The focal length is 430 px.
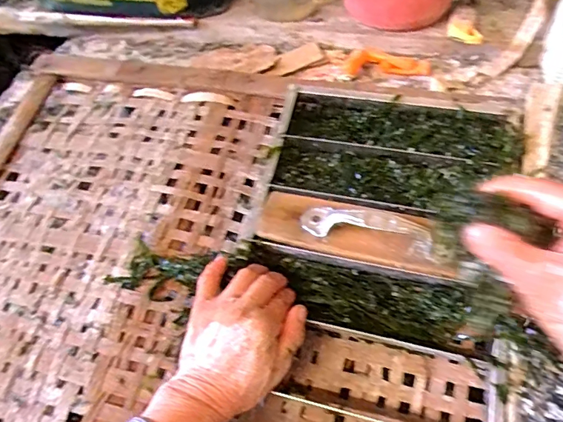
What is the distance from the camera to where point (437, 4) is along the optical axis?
1.869 ft

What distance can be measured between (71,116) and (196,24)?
234 millimetres

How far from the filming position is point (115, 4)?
662mm

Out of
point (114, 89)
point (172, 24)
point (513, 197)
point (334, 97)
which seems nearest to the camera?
point (513, 197)

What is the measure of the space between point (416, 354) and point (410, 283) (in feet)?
0.21

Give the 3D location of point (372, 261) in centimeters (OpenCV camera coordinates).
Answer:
(8.4, 4.7, 39.6)

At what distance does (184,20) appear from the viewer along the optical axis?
663mm

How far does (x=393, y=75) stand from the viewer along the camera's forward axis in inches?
22.86

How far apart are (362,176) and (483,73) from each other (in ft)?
0.83

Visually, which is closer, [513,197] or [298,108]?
[513,197]

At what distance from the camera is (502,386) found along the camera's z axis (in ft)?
1.08

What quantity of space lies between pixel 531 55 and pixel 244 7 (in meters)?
0.44

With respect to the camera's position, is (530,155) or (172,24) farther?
(172,24)

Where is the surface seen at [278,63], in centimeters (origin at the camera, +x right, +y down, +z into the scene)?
(-0.4, -20.7, 60.6)

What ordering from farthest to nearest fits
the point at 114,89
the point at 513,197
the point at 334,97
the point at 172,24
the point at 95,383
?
1. the point at 172,24
2. the point at 114,89
3. the point at 334,97
4. the point at 95,383
5. the point at 513,197

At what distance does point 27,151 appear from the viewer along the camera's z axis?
0.57 metres

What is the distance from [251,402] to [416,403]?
14.3cm

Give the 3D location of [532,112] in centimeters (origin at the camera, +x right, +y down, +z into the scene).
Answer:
(25.8, -10.2, 43.4)

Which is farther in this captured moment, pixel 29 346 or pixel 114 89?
pixel 114 89

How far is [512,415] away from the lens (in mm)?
320

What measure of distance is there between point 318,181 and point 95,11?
485 mm

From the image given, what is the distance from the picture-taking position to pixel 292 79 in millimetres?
571

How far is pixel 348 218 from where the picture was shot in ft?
1.28
